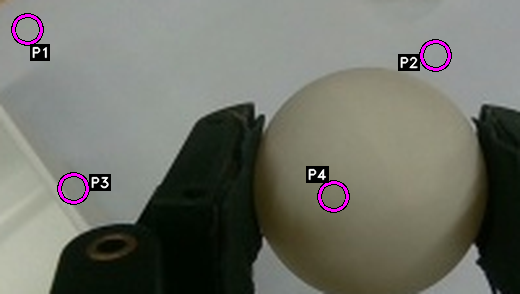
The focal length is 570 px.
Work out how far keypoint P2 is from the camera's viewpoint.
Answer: 281 millimetres
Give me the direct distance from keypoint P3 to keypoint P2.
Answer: 190 millimetres
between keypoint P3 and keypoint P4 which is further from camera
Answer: keypoint P3
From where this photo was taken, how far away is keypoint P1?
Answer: 333 millimetres
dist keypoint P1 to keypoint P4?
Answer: 295 millimetres
